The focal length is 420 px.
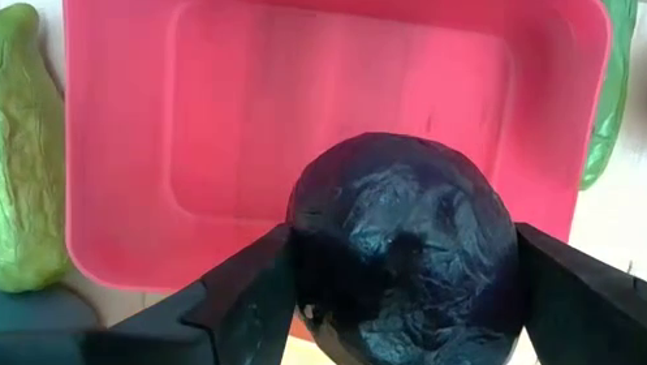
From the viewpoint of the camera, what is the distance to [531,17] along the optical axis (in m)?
0.159

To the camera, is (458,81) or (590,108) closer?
(590,108)

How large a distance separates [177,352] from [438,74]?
0.605ft

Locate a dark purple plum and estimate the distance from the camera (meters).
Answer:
[405,260], 0.083 meters

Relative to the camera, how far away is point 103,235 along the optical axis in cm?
17.8

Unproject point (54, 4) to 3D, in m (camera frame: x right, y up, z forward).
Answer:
(-0.127, 0.085, 0.209)

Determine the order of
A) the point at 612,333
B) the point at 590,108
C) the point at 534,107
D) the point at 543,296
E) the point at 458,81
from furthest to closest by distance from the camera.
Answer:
the point at 458,81
the point at 534,107
the point at 590,108
the point at 543,296
the point at 612,333

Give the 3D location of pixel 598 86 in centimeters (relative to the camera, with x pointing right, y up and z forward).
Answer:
(9.8, 3.4, 14.0)

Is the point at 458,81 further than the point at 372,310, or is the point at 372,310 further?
the point at 458,81

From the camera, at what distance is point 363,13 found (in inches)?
7.72

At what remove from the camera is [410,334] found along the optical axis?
0.083 m

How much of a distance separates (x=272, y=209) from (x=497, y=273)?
153 mm

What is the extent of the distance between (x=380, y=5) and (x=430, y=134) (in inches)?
2.66

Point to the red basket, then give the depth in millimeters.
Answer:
[331,104], 211 millimeters

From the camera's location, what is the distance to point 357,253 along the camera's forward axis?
0.086m

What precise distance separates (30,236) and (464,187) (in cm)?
19.1

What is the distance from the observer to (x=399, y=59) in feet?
0.669

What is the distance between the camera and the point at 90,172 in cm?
16.9

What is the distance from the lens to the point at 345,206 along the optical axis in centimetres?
9.0
